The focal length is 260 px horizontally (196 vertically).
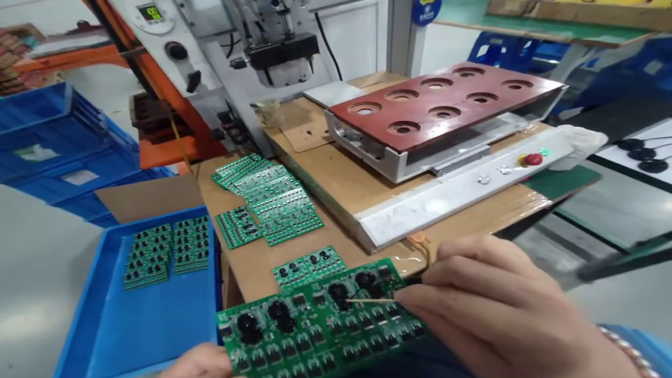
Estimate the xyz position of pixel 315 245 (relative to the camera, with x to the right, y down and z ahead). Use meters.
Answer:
(-0.042, 0.151, 0.530)

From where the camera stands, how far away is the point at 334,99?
676 mm

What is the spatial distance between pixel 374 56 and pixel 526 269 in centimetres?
93.3

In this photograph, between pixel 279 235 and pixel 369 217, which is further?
pixel 279 235

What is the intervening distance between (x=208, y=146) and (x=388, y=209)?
2.382 feet

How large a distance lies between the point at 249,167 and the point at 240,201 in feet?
0.397

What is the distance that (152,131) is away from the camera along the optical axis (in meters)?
0.945

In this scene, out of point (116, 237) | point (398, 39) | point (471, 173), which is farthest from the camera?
point (116, 237)

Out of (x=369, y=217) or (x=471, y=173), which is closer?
(x=369, y=217)

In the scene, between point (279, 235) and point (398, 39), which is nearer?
point (279, 235)

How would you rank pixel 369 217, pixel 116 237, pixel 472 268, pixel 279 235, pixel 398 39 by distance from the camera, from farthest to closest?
1. pixel 116 237
2. pixel 398 39
3. pixel 279 235
4. pixel 369 217
5. pixel 472 268

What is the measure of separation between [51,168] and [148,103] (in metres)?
0.457

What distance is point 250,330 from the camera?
0.551ft

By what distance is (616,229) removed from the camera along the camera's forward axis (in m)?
1.144

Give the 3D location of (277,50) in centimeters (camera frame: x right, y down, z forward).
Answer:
(-9.0, -27.9, 39.8)

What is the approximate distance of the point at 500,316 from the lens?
0.123 meters

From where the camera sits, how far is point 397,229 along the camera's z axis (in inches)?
16.64

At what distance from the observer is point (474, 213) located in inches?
21.15

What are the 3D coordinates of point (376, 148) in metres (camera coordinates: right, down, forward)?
(0.067, -0.089, 0.445)

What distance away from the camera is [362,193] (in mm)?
452

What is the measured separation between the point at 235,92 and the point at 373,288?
562 mm

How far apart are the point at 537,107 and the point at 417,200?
13.33 inches

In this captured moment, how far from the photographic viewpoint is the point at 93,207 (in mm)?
1071
